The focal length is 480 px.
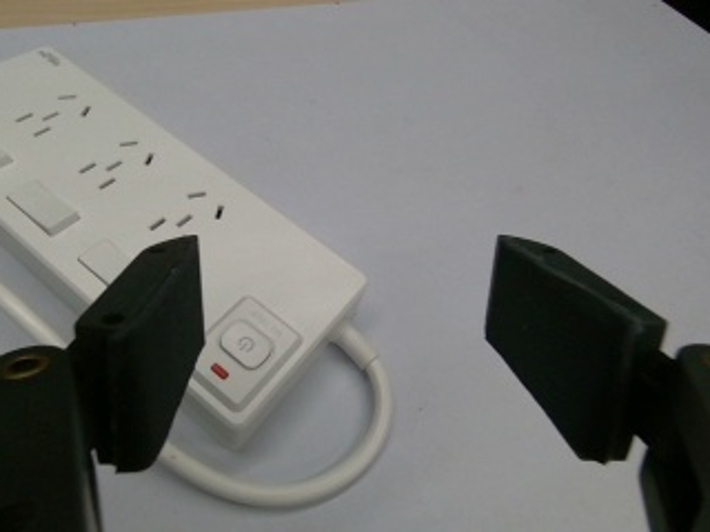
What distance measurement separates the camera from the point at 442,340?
0.233 meters

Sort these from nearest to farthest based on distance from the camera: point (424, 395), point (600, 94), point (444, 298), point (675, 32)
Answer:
1. point (424, 395)
2. point (444, 298)
3. point (600, 94)
4. point (675, 32)

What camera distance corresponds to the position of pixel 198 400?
16.3 centimetres

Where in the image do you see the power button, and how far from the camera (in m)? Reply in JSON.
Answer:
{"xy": [251, 344], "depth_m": 0.176}

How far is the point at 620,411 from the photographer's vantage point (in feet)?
0.258

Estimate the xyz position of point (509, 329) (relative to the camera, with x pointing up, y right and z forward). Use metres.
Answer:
(-0.013, 0.032, 0.102)

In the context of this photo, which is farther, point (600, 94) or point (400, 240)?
point (600, 94)

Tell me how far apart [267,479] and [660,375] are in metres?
0.142

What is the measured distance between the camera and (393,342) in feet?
0.737

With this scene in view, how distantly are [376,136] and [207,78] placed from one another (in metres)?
0.113

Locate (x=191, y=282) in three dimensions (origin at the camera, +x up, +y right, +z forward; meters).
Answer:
(-0.003, -0.033, 0.095)

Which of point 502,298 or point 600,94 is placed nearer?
point 502,298

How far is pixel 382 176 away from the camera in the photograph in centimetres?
28.8

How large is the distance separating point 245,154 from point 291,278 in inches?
4.10

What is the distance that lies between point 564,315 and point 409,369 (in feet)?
0.451

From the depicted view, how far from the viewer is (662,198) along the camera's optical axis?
13.78 inches

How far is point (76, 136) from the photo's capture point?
21.3cm

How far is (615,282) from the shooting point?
28.7cm
